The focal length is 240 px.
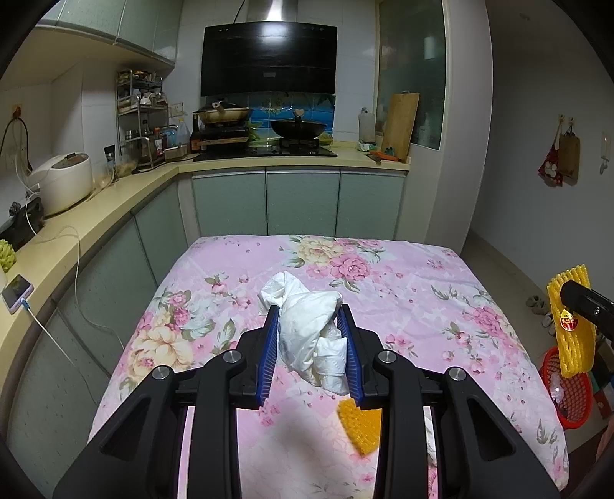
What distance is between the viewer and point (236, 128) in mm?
1067

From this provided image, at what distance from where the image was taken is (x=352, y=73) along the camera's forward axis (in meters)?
1.269

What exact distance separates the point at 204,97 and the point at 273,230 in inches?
40.72

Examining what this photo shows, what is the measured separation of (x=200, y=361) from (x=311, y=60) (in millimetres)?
1608

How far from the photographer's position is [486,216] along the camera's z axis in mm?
1933

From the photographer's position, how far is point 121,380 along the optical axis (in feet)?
0.686

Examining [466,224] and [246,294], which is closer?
[246,294]

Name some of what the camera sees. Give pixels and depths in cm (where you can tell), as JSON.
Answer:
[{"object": "floral-covered table", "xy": [403, 284], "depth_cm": 42.2}, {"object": "crumpled white tissue wad", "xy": [307, 326], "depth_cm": 9.6}, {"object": "rice cooker", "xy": [63, 182]}, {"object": "cable", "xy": [26, 306]}]

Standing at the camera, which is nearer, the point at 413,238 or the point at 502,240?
the point at 413,238

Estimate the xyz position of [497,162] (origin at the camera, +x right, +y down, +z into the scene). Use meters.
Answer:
(1.884, -0.917, 1.634)

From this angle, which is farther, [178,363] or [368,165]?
[368,165]

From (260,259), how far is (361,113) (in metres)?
1.496

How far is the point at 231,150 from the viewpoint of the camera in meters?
1.163

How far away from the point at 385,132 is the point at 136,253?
1.426 meters

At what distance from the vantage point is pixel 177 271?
0.412m

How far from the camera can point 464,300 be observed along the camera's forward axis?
38.0 cm

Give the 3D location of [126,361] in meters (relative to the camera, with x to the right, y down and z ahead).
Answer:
(-0.256, 0.152, 0.238)

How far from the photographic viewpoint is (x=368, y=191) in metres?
1.190
